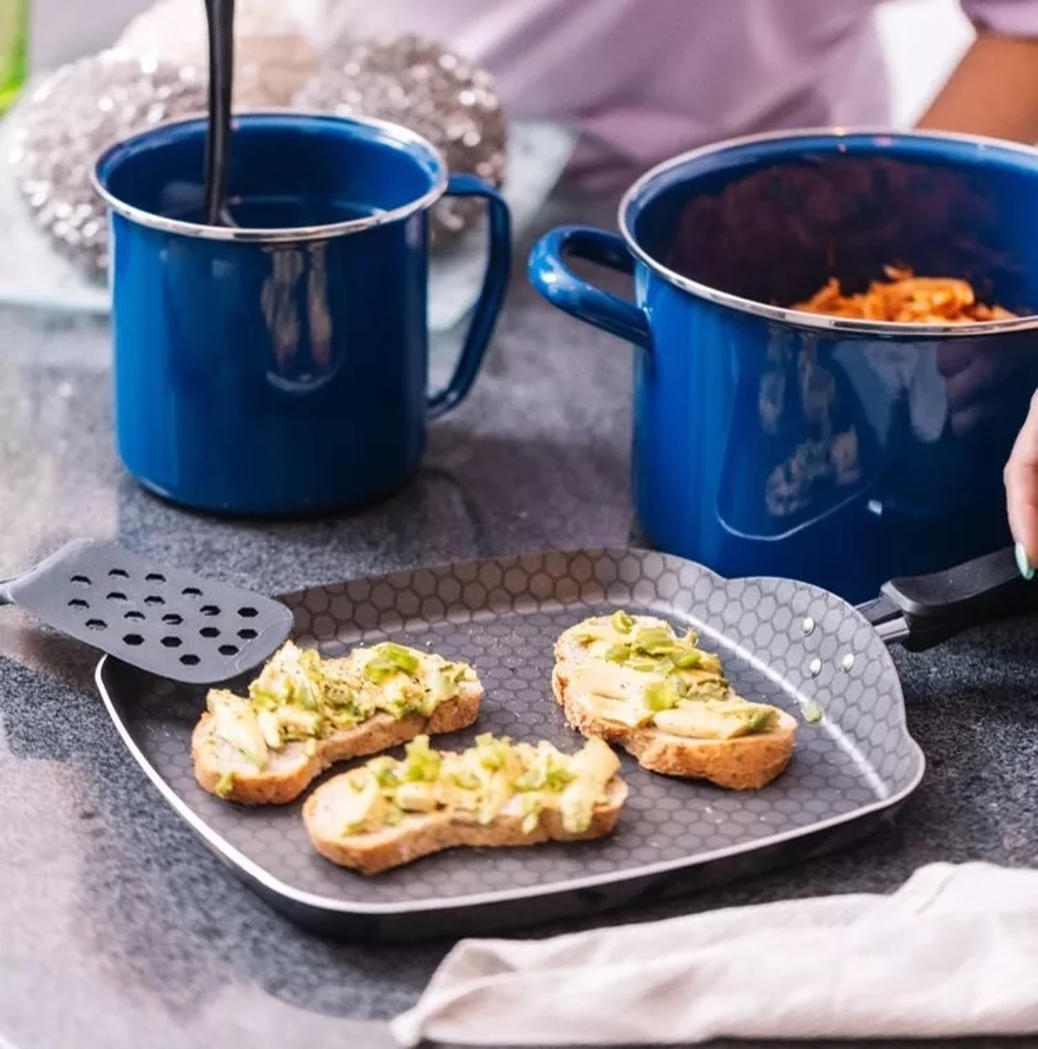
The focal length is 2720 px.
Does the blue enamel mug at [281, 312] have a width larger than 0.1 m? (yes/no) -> yes
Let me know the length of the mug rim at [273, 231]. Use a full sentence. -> The maximum extent of the mug rim at [273, 231] is roughly 0.126 m.
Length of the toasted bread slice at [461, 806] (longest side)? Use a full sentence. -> The estimate for the length of the toasted bread slice at [461, 806] is 0.098 m.
